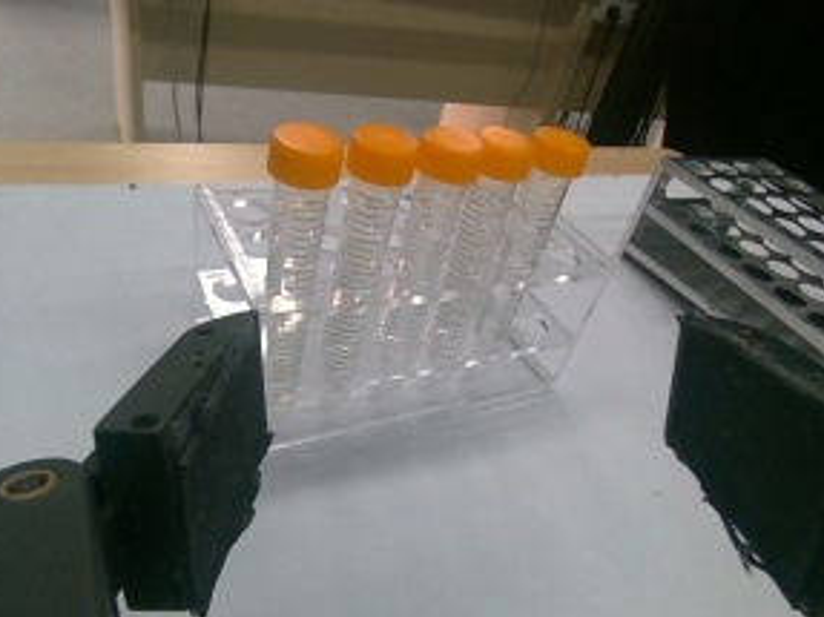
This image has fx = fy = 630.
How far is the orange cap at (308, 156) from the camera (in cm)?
17.3
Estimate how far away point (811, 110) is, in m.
1.149
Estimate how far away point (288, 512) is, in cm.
22.1
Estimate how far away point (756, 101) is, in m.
1.251
